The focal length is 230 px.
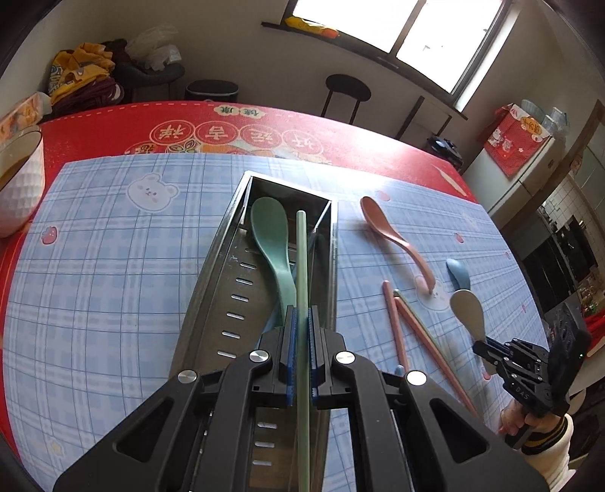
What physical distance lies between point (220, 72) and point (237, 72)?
8.2 cm

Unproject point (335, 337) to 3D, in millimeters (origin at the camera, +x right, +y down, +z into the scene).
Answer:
(15, 37, 96)

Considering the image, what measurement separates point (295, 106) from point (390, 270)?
113.4 cm

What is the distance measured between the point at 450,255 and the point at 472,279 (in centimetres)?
6.0

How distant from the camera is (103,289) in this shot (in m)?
0.142

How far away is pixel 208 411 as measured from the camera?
6.4 cm

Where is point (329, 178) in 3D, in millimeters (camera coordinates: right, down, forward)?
(42, -106, 324)

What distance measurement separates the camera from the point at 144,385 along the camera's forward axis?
11.8 centimetres

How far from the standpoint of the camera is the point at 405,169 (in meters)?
0.451

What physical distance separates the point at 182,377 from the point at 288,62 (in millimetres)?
1230

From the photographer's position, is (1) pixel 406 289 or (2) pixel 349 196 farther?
(2) pixel 349 196

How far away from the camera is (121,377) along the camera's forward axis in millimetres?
113

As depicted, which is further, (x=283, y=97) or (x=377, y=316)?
(x=283, y=97)

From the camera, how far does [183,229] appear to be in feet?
0.661

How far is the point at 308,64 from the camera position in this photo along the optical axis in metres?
0.868

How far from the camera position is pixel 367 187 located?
345 millimetres

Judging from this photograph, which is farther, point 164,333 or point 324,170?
point 324,170
